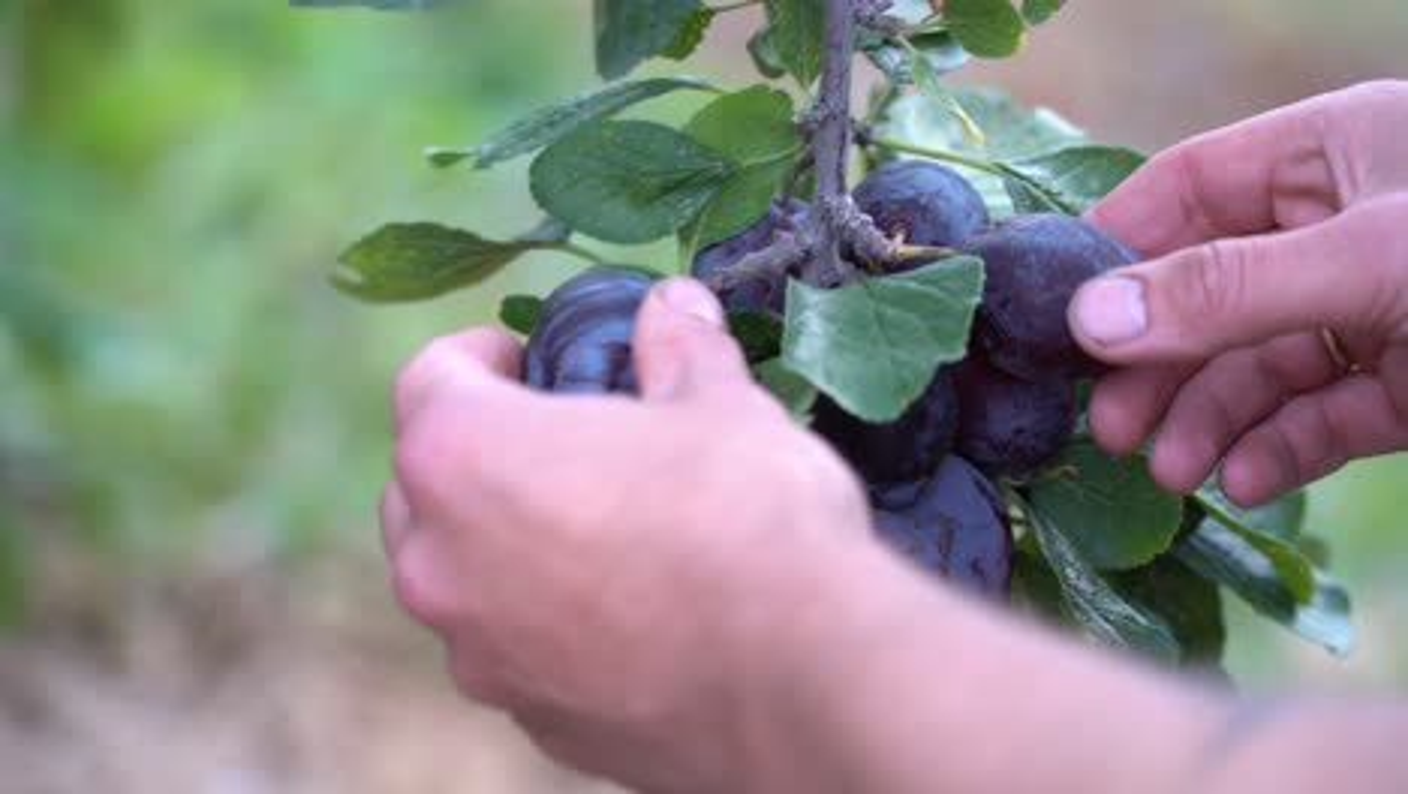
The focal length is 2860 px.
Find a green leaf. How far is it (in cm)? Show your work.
Position in the image: (561, 121)
Endpoints: (434, 163), (699, 79)
Size in pixels = √((699 − 434)² + (163 − 79)²) = 278 px
True size ≈ 6.3 cm
Distance = focal length × true size / size in pixels = 2860 × 6.3 / 278 = 64.8 cm
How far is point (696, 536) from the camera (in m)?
0.54
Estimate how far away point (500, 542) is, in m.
0.56
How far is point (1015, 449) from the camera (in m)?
0.63
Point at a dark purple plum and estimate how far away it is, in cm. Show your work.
Position in the image: (1039, 290)
Endpoints: (1018, 374), (1057, 215)
Size in pixels = √((1057 − 1018)² + (374 − 215)²) = 164 px
True size ≈ 3.5 cm
Distance = focal length × true size / size in pixels = 2860 × 3.5 / 164 = 61.0 cm
